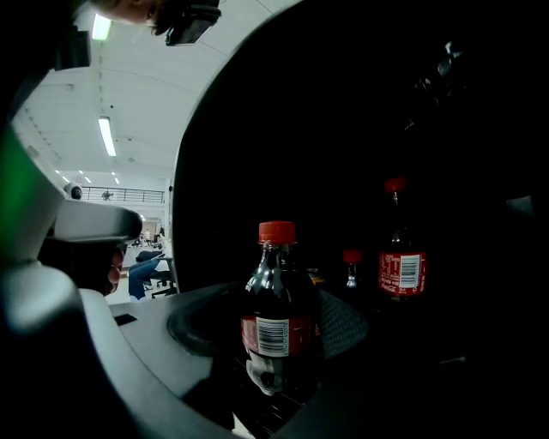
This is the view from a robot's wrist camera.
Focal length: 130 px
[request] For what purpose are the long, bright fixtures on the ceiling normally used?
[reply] Lighting the room
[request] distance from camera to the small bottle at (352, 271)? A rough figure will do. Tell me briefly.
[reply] The small bottle at (352, 271) sits 7 inches from the camera.
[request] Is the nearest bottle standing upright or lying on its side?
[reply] Standing upright
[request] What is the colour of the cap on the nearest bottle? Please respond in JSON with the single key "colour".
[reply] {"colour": "red"}
